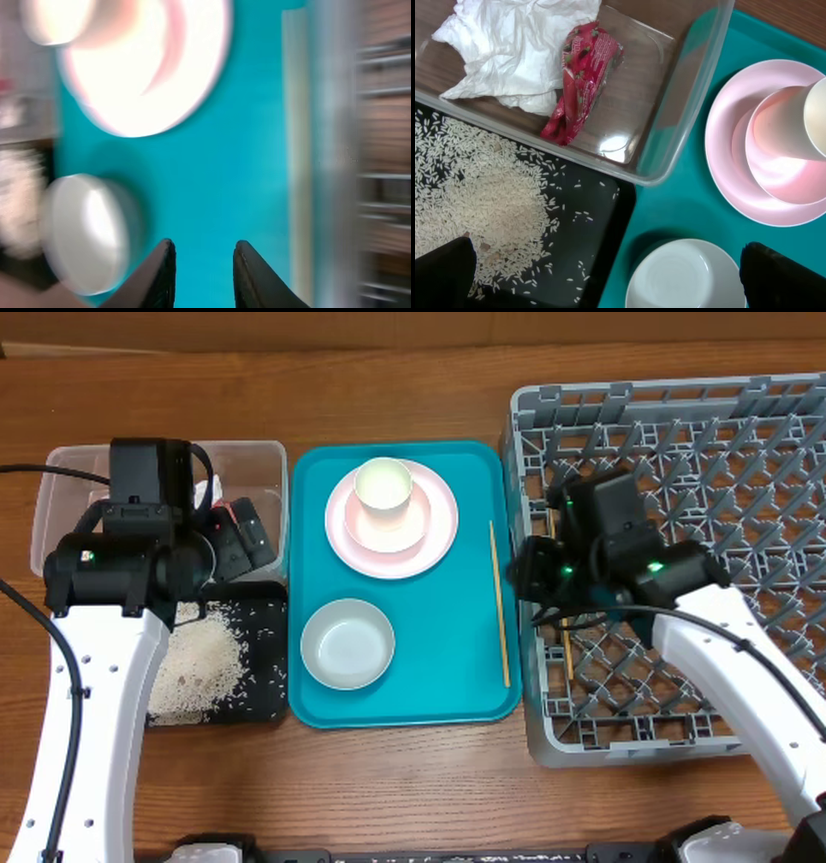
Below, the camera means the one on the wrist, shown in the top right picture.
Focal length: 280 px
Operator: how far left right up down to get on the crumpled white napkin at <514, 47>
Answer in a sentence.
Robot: The horizontal and vertical correction to target the crumpled white napkin at <514, 47> is 0.089 m left and 0.048 m up.
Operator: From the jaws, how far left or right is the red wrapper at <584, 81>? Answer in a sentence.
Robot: Lining my fingers up with the red wrapper at <584, 81> takes a sideways move of 0.022 m left.
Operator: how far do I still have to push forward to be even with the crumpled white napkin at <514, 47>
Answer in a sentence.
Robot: Looking down the gripper's axis, the fingertips are behind the crumpled white napkin at <514, 47> by 0.208 m.
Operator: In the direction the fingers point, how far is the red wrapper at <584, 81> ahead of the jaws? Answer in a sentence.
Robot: Depth-wise, along the approach, the red wrapper at <584, 81> lies in front of the fingers by 0.180 m.
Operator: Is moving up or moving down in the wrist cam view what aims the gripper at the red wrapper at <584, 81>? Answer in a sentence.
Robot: For the jaws to point directly at the red wrapper at <584, 81>, the camera frame direction is up.
